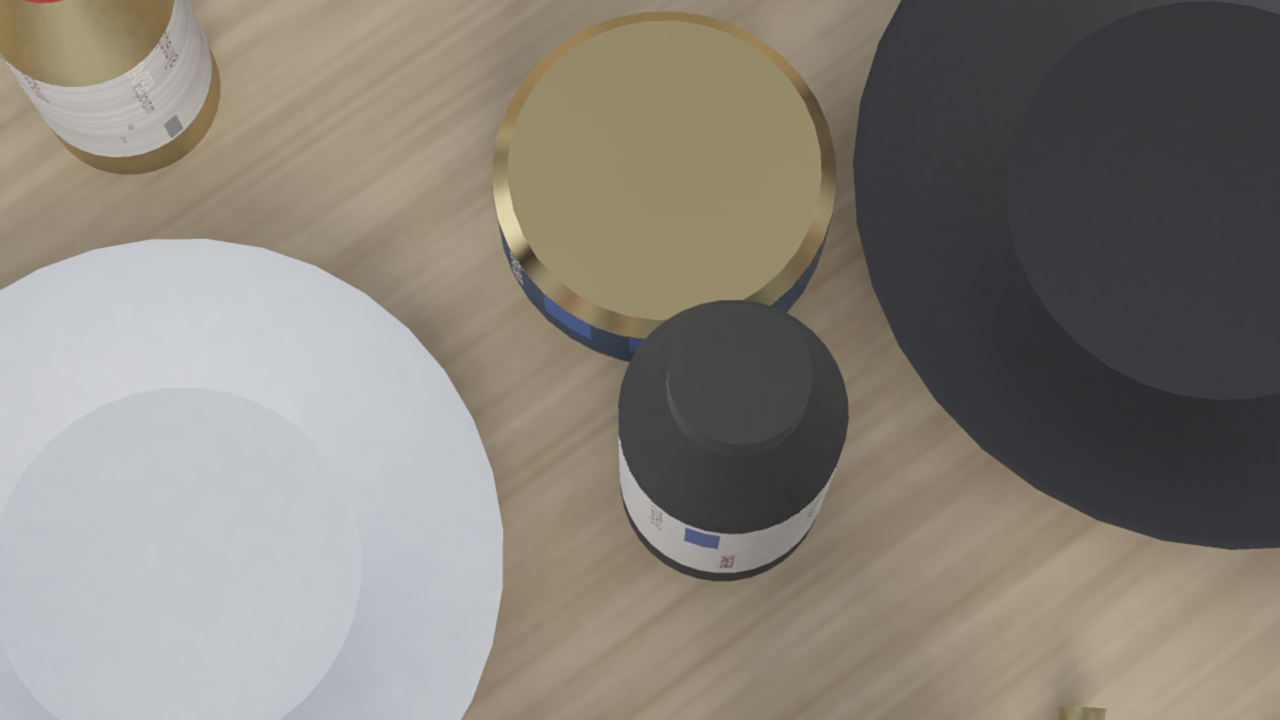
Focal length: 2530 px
Q: Can you tell me whether the can seen at (x=661, y=177) or the bottle seen at (x=729, y=438) is closer to the camera?
A: bottle
Q: Point (x=36, y=282) is how far from the camera in mm?
A: 634
Q: Point (x=687, y=188): less than 310 mm from camera? Yes or no?
A: no
Q: how far is it the can seen at (x=661, y=177) to the bottle seen at (x=729, y=438)
(Unit: mm)
A: 118
Q: How far is point (x=310, y=650) from me, looking through this camera in mm?
A: 624
Q: Check if point (x=811, y=490) is closer to camera than point (x=1205, y=74). Yes or no?
A: yes
Q: What's the depth to point (x=598, y=451) in mm?
A: 640
